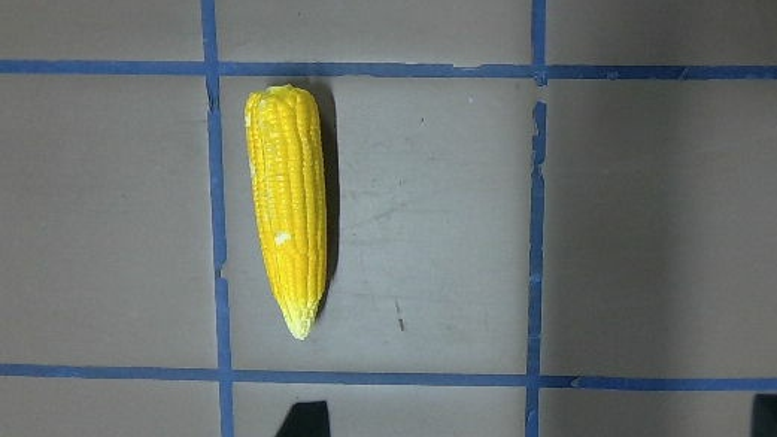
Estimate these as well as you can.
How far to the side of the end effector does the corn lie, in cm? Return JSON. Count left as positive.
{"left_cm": 14.6}

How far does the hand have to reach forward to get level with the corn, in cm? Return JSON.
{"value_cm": 31.8}

